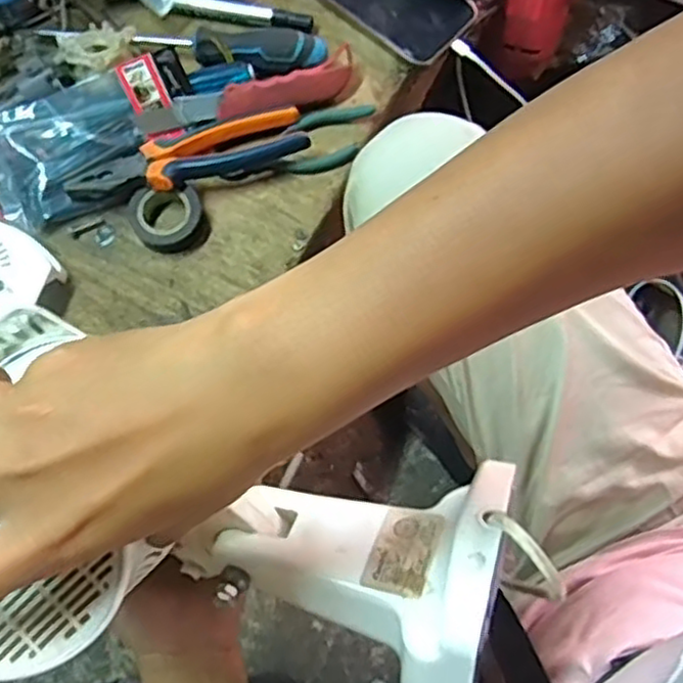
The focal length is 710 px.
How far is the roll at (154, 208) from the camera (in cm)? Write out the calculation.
Edge pixels: (128, 219), (206, 219)
Real size across the view ≈ 6.3 cm
Size in pixels = 206 - 128 = 78 px
Depth = focal length · real size / size in pixels = 710 · 6.3 / 78 = 57.3 cm
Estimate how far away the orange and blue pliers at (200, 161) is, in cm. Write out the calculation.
Edge pixels: (67, 193), (304, 133)
Real size across the view ≈ 19.8 cm
Size in pixels = √((304 - 67)² + (193 - 133)²) = 244 px
Depth = focal length · real size / size in pixels = 710 · 19.8 / 244 = 57.6 cm
